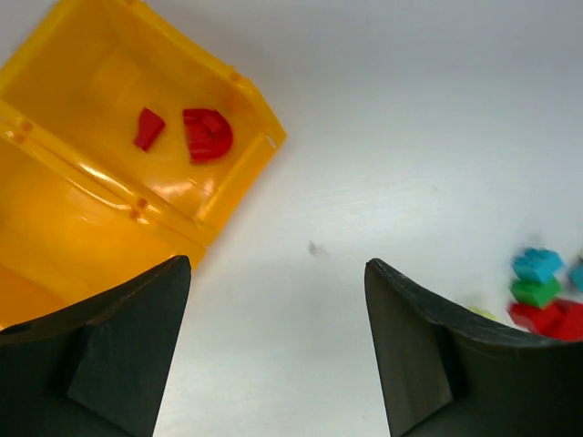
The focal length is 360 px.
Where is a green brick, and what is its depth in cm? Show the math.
Pixel: (531, 293)
Edge pixels: (535, 283), (536, 306)
Size in the image = sqrt((536 - 535)**2 + (306 - 283)**2) = 23 px
True size ~ 2.3 cm
Depth = focal length * true size / size in the image = 360 * 2.3 / 23 = 36.0 cm
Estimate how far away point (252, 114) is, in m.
0.283
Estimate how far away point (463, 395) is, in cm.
6.5
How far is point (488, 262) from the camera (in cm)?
37.8
